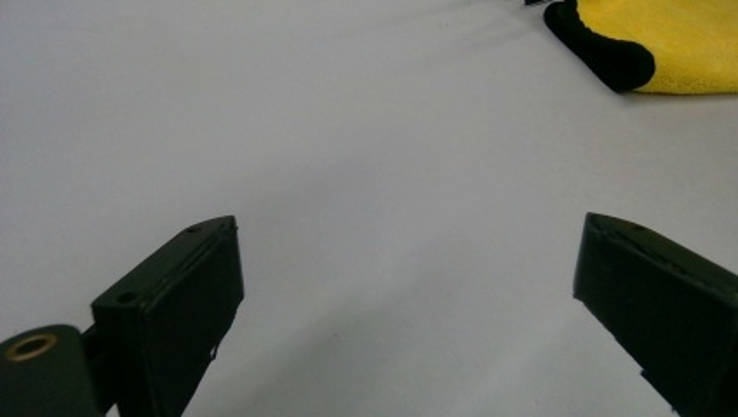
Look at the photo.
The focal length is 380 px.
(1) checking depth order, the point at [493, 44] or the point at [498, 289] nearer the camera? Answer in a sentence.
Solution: Of the point at [493, 44] and the point at [498, 289], nearest the camera position is the point at [498, 289].
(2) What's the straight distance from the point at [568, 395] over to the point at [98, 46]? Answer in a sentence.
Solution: Going straight from the point at [568, 395] to the point at [98, 46] covers 32 cm.
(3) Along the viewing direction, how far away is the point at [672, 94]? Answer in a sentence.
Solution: From the look of it, the point at [672, 94] is 26 cm from the camera.
